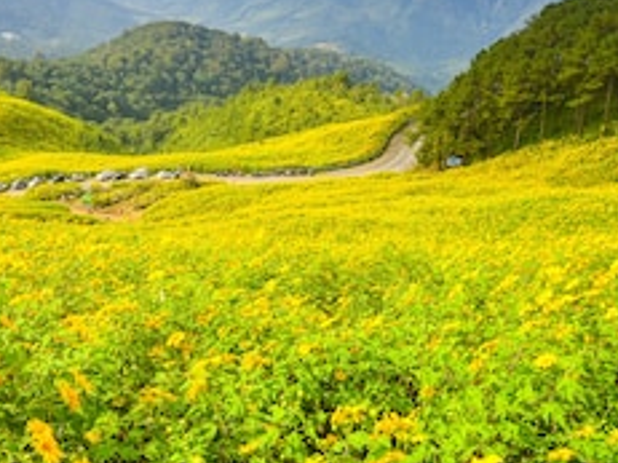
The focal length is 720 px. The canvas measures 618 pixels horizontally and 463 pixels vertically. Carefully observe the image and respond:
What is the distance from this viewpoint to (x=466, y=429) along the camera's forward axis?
20.1 ft

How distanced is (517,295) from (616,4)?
8379 cm

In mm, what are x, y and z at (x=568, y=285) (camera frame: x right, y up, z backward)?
(3882, -826, -11909)

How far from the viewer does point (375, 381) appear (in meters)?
8.53

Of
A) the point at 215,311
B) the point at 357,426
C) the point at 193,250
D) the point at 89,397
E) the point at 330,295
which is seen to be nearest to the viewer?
the point at 89,397

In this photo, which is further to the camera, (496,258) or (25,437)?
(496,258)

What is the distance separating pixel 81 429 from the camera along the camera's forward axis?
5.55 metres

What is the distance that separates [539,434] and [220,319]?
472 cm

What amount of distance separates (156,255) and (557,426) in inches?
505

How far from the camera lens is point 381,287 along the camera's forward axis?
15.2 metres

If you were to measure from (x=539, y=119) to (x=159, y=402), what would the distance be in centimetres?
7037

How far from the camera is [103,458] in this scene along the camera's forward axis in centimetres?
570

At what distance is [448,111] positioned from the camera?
247 feet

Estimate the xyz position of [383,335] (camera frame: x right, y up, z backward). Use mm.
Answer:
(914, -1387, -9861)

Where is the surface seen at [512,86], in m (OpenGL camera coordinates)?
(17.87, 13.18, -69.25)

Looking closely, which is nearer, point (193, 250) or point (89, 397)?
point (89, 397)

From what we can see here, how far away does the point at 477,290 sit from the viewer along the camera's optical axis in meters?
12.9

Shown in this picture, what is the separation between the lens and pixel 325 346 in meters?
8.90

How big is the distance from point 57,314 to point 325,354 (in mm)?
3404

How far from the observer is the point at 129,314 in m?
9.57

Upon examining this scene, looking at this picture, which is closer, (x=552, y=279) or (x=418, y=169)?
(x=552, y=279)

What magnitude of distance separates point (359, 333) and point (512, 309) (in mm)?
2626

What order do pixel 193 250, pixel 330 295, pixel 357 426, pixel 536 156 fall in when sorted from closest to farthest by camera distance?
pixel 357 426 → pixel 330 295 → pixel 193 250 → pixel 536 156
